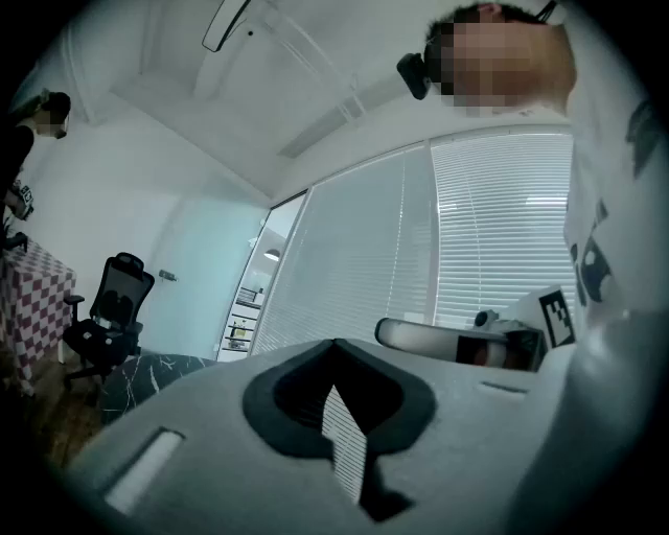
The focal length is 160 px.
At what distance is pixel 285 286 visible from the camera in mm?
1153

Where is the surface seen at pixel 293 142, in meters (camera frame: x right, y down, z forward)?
(-0.711, -2.131, 2.299)

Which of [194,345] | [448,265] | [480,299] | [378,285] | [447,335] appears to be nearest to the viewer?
[447,335]

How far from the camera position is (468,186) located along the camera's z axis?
0.586 meters

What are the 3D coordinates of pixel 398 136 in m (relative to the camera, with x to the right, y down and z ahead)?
(0.543, -1.085, 1.058)

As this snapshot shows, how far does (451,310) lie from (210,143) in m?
2.991

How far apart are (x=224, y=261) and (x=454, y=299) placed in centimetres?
226.4

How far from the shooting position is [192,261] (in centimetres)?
149.4

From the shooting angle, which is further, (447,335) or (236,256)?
(236,256)

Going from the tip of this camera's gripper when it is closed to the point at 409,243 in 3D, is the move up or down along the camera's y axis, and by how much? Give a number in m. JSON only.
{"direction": "up", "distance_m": 0.153}

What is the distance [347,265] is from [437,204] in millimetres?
569

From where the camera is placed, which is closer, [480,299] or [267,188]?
[480,299]

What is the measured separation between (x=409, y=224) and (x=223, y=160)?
97.42 inches

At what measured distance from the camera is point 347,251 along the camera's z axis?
0.920 metres

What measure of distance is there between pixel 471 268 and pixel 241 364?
2.315 ft

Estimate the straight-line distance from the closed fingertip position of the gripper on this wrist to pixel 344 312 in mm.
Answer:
681

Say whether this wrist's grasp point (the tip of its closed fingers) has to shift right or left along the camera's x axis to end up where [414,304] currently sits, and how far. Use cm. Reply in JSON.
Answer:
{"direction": "right", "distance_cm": 31.3}

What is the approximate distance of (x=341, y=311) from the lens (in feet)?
2.554

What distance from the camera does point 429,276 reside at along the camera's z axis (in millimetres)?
588

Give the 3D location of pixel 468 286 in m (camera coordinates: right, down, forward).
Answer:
(0.491, 0.080, 0.472)

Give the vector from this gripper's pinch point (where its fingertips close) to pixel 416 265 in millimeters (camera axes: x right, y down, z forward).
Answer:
(348, -50, 529)

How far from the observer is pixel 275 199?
2.232m

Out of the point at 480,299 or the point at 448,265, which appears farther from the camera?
the point at 448,265

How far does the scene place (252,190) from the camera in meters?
2.034

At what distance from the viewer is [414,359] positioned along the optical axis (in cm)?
6.9

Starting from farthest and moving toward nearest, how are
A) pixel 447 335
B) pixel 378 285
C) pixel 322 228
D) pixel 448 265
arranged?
pixel 322 228 → pixel 378 285 → pixel 448 265 → pixel 447 335

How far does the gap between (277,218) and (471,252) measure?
7.973 feet
